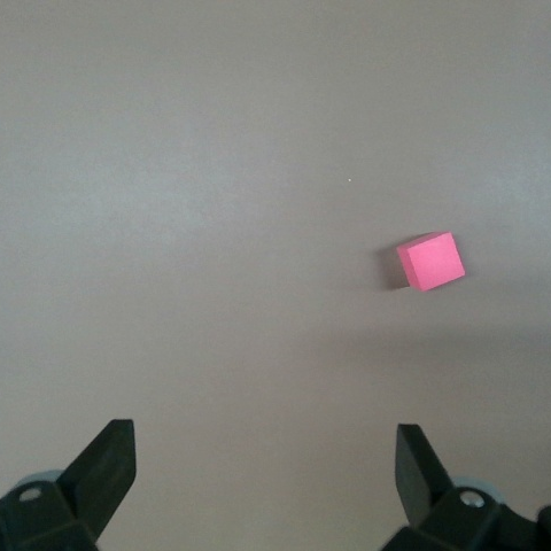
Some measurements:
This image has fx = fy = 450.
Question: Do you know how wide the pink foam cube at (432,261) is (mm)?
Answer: 70mm.

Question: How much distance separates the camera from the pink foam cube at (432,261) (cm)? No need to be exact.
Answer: 57cm.

